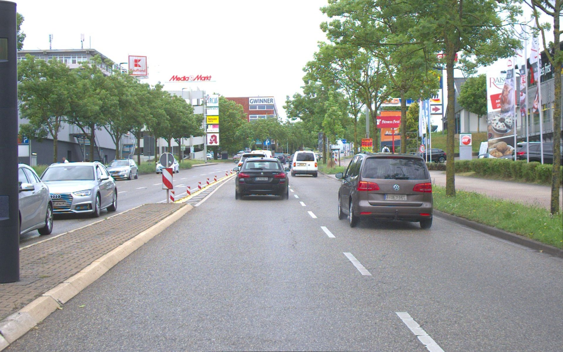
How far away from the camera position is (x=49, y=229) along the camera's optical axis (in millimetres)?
19376

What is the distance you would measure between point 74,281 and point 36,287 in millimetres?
617

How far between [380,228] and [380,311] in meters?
11.8

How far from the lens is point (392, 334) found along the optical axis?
8675 millimetres

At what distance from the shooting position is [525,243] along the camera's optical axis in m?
17.9

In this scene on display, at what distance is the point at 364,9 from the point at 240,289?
69.1 ft

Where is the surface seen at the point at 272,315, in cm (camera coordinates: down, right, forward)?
(138, -7, 975)

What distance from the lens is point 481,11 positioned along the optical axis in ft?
98.9

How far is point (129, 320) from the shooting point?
30.7 feet

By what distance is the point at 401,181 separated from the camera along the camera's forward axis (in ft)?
66.4

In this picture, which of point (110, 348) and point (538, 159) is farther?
point (538, 159)

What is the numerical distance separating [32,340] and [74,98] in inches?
2483

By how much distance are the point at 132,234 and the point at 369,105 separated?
42.3 metres

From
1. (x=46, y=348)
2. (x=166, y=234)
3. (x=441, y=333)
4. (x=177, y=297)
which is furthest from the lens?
(x=166, y=234)

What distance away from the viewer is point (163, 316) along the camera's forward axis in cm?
938

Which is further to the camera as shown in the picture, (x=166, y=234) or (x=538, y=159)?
(x=538, y=159)

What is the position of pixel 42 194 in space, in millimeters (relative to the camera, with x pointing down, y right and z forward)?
(406, -4362, 18443)

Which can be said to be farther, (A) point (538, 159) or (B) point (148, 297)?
(A) point (538, 159)

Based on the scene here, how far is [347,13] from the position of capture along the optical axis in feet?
126

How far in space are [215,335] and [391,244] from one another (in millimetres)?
9322

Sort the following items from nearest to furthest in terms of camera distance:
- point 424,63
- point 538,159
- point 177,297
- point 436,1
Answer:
point 177,297
point 436,1
point 424,63
point 538,159

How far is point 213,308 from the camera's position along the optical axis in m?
10.1

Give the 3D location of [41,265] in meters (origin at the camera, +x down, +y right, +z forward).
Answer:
(1.19, -3.05, 12.83)
